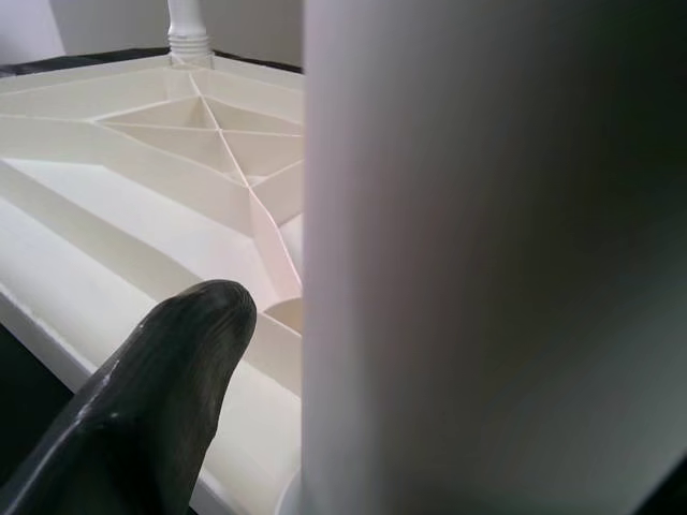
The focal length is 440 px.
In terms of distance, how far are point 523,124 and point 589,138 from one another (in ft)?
0.039

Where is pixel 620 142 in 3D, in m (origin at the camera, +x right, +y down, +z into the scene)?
(0.042, -0.016, 0.066)

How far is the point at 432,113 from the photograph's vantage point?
0.061 metres

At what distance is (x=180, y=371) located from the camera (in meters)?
0.065

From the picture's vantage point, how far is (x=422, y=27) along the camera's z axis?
5.4 centimetres

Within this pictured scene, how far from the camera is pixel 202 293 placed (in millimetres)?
84

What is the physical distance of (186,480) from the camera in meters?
0.067

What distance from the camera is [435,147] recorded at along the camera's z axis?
0.067 m

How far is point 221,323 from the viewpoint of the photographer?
0.245ft

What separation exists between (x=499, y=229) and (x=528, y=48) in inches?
1.35

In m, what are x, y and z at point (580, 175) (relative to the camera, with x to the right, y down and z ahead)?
(0.038, -0.012, 0.069)

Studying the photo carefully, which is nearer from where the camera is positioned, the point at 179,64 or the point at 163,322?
the point at 163,322

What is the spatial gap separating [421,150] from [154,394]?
2.08 inches

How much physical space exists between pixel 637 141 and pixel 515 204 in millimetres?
19

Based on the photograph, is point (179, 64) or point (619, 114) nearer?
point (619, 114)

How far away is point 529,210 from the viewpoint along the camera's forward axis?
74mm

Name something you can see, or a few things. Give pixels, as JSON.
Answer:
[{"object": "leg", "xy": [483, 258]}]

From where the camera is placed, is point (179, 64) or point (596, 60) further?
point (179, 64)
